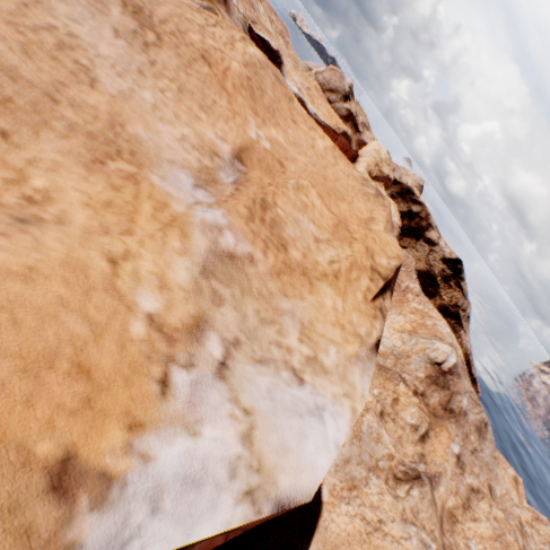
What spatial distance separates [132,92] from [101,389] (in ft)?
15.0

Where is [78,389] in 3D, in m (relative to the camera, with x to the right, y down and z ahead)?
(-1.42, 0.83, 2.53)

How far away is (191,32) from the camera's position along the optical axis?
7271 millimetres

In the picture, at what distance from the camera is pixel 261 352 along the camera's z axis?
4.61 m

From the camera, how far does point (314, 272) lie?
630cm

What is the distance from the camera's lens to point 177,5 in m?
7.73

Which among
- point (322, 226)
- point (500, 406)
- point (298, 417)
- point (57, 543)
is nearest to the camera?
point (57, 543)

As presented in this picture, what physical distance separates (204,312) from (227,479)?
1841mm

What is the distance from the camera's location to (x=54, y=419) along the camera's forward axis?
228cm

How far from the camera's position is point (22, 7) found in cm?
480

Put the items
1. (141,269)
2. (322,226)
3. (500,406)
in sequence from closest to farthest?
1. (141,269)
2. (322,226)
3. (500,406)

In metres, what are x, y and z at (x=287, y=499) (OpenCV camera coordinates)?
(0.12, 2.21, 3.42)

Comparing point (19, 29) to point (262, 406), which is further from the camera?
point (19, 29)

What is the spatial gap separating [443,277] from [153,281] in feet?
176

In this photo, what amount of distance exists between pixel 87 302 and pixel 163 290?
0.99 meters

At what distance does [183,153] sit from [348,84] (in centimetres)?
5537

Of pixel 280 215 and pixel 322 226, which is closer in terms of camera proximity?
pixel 280 215

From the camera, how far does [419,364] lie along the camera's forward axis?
21719 millimetres

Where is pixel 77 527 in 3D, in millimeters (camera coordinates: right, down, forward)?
(-1176, 1508, 2038)

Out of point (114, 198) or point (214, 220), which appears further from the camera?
point (214, 220)

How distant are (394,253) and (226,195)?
4486 mm

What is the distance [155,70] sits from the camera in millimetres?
6013

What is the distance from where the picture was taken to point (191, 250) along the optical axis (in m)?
4.59
